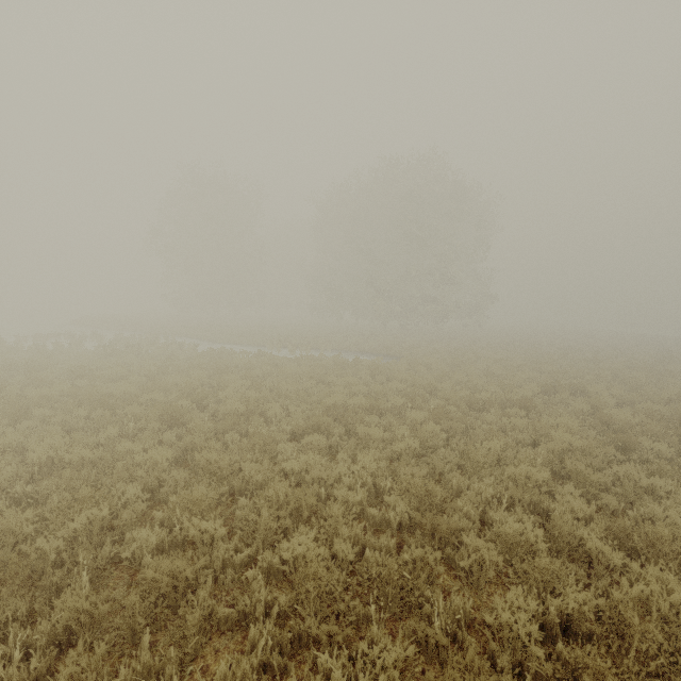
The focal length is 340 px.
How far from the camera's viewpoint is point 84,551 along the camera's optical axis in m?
3.83

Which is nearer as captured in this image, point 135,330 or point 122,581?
point 122,581

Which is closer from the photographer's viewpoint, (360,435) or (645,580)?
(645,580)

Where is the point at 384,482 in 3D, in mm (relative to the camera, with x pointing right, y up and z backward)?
(819, -2633, -6312)

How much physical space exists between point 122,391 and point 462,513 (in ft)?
31.9

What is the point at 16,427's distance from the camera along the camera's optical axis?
25.0ft

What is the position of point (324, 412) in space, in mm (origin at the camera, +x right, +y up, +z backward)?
(-446, -1943, -9211)

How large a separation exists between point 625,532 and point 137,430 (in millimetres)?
9119

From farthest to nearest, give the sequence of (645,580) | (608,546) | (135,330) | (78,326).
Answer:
(78,326) → (135,330) → (608,546) → (645,580)

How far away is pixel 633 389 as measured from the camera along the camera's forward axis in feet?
43.3

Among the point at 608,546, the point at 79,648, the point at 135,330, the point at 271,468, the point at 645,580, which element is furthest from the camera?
the point at 135,330

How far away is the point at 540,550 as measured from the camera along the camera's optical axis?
4199 millimetres

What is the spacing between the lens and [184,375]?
12.4 metres

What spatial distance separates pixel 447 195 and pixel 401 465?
96.0 feet

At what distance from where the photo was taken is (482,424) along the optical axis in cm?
950

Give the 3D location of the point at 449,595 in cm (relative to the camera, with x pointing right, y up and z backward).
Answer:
(128, -300, -401)

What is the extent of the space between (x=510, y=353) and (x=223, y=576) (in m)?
21.0

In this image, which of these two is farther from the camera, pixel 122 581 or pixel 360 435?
pixel 360 435

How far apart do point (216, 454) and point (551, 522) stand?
17.6 ft

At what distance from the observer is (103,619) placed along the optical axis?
3.22m
